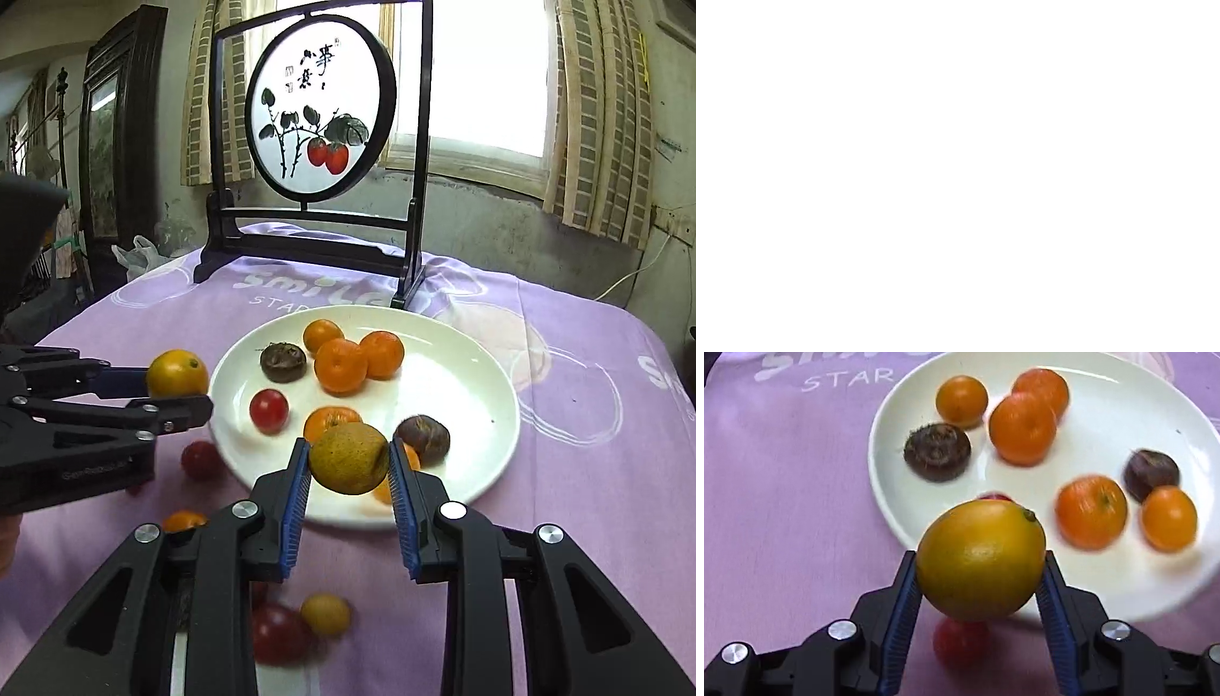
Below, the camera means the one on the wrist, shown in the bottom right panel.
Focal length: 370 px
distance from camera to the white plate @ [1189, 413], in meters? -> The white plate @ [1189, 413] lies at roughly 0.263m from the camera.
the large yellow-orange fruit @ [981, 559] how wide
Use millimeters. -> The physical width of the large yellow-orange fruit @ [981, 559] comes out to 37mm.
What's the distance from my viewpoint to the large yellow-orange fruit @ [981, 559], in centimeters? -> Along the camera's viewing axis, the large yellow-orange fruit @ [981, 559] is 9.4cm out.
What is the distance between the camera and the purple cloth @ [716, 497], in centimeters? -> Along the camera's viewing axis, the purple cloth @ [716, 497] is 22.1cm out.
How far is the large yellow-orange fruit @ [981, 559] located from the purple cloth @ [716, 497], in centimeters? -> The distance of the large yellow-orange fruit @ [981, 559] from the purple cloth @ [716, 497] is about 23.3cm.
